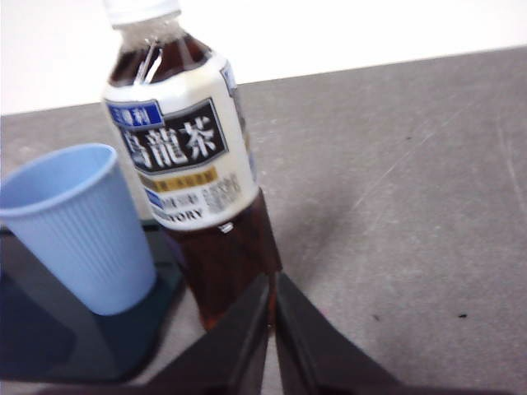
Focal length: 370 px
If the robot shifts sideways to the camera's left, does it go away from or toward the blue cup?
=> toward
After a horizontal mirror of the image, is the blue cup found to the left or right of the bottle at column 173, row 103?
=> right
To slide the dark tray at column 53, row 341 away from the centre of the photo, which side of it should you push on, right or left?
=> right
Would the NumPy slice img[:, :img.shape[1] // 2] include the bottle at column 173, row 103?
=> yes
